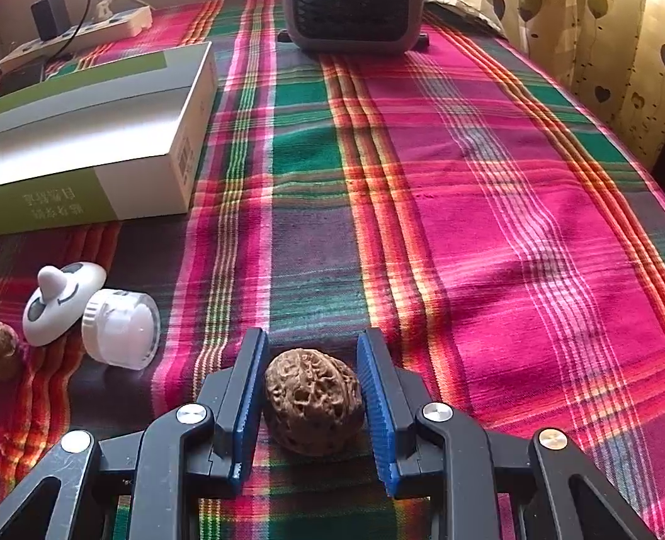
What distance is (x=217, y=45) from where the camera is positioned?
32.3cm

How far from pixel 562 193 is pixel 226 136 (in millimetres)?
197

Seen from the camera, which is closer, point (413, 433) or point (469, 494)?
point (469, 494)

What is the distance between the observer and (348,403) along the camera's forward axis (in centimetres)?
10.0

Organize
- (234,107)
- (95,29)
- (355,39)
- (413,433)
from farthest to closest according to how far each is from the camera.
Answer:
(95,29)
(355,39)
(234,107)
(413,433)

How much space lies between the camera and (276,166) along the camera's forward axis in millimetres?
194

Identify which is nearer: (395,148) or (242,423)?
(242,423)

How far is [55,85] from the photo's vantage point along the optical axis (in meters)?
0.23

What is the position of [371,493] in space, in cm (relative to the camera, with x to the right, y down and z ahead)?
(1.2, 6.7, 10.2)

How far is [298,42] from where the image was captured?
0.949 ft

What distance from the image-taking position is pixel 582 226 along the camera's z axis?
170 mm

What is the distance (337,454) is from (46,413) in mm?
108

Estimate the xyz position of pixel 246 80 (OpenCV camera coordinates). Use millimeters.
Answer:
(-64, -144, 265)

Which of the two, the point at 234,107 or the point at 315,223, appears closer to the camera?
the point at 315,223

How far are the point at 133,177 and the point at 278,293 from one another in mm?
84

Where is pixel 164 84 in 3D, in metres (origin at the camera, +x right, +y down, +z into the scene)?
(-0.127, -0.140, 0.250)

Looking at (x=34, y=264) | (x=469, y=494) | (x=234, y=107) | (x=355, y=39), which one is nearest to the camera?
(x=469, y=494)

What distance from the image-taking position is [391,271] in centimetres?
15.4

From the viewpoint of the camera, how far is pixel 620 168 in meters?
0.20

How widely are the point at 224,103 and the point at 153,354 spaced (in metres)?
0.18

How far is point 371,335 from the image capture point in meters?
0.12

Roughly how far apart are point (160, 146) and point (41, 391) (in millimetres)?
155

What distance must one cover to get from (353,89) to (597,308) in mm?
206
